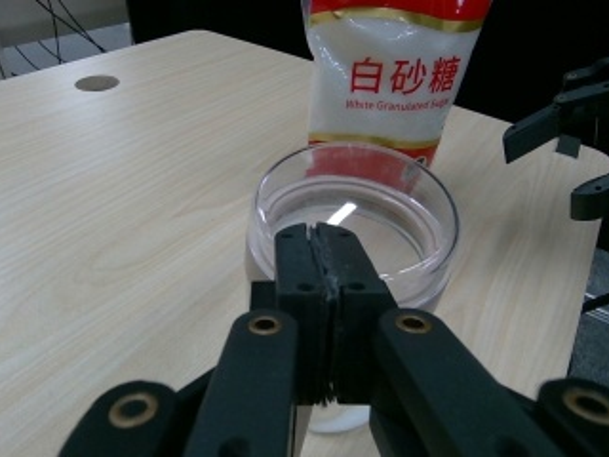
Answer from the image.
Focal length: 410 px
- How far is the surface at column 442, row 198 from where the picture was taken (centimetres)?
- 16.8 centimetres.
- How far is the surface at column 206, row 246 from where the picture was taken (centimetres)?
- 27.7 centimetres.
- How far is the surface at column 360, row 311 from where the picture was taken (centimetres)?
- 8.1 centimetres.
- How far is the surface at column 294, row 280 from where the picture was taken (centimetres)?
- 8.7 centimetres.
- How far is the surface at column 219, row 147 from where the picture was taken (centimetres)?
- 38.6 centimetres.
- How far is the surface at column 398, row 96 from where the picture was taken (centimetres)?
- 26.0 centimetres.
